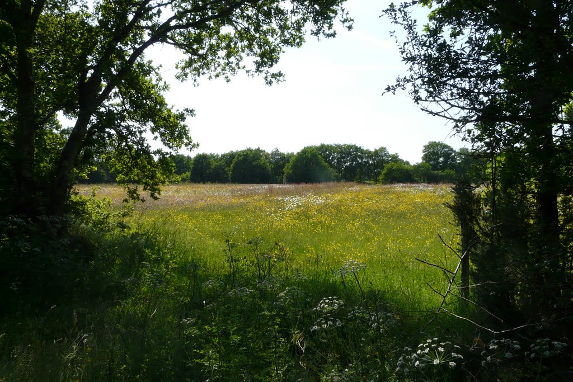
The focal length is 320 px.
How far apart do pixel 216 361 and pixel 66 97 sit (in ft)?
29.1

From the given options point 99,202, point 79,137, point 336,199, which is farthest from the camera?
point 336,199

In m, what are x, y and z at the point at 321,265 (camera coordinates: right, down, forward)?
(0.95, 2.03, 8.77)

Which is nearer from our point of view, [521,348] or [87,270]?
[521,348]

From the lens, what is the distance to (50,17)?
9.95 meters

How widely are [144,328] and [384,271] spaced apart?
6.18 metres

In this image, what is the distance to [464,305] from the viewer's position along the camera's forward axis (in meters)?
5.30

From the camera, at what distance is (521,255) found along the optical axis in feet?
12.4

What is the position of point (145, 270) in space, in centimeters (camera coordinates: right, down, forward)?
(-333, 189, 761)

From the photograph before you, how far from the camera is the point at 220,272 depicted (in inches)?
324

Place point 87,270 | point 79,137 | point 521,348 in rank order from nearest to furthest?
point 521,348
point 87,270
point 79,137

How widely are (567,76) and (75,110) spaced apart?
35.1ft

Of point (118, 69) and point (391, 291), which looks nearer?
point (391, 291)

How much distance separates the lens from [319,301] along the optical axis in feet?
19.3

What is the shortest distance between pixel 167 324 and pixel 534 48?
18.9 feet

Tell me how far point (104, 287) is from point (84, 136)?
16.8ft

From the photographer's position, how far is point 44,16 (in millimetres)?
9945

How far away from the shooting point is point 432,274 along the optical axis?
316 inches

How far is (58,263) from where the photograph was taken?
641 cm

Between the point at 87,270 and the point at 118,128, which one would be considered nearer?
the point at 87,270

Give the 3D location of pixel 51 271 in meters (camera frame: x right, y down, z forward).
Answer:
(-4.50, 1.55, 6.18)

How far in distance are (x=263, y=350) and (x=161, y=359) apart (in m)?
1.19

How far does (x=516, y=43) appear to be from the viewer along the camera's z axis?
398 cm
